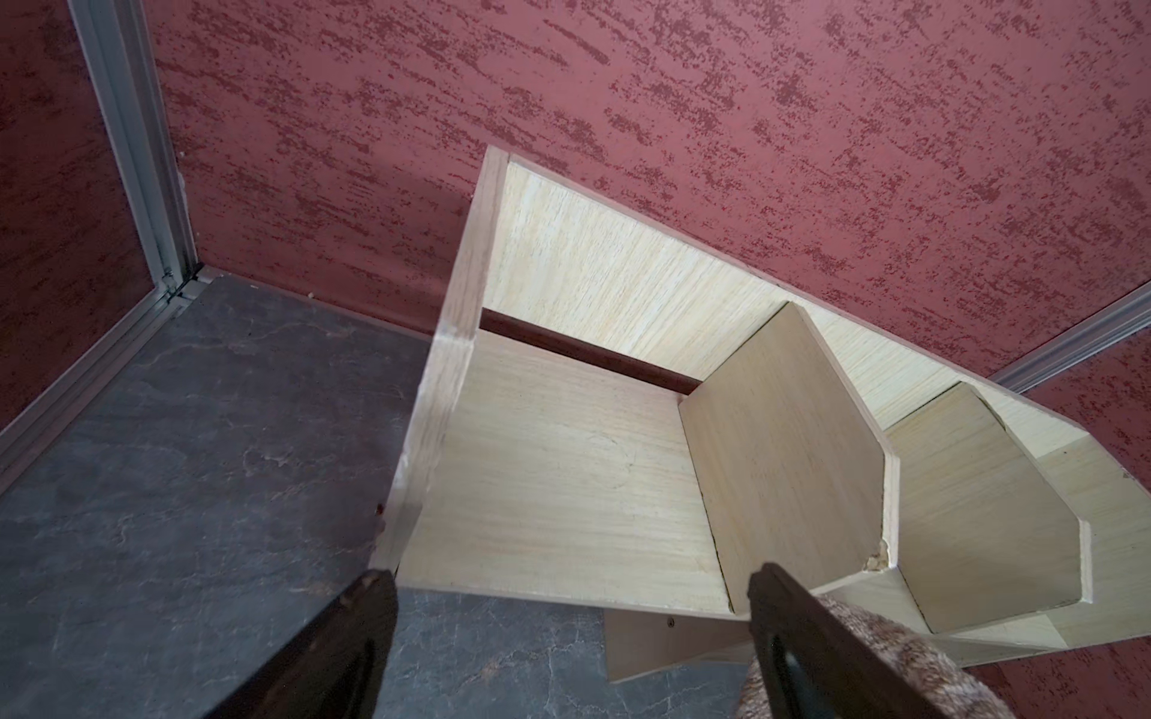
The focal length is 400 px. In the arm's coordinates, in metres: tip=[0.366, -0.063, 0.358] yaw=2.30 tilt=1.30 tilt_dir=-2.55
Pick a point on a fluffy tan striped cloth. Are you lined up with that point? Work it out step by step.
Fluffy tan striped cloth: at (953, 690)
Spot straight below the gripper: below the image
Error right in the image ≈ 0.220 m
Error up in the image ≈ 0.000 m
Image right, in the arm's axes = (cos(yaw), sin(yaw)) = (cos(2.30), sin(2.30)) = (-0.666, 0.746)
Image up, in the arm's axes = (-sin(yaw), cos(yaw)) = (-0.746, -0.666)
Move = error right × image right + error up × image up = 0.220 × (-0.666, 0.746) + 0.000 × (-0.746, -0.666) = (-0.147, 0.164) m
Target = tip + move = (0.366, -0.063) + (-0.147, 0.164) = (0.219, 0.101) m
Distance to move = √((-0.147)² + 0.164²) = 0.220 m
Lined up (within 0.02 m)? 0.220 ≥ 0.02, so no
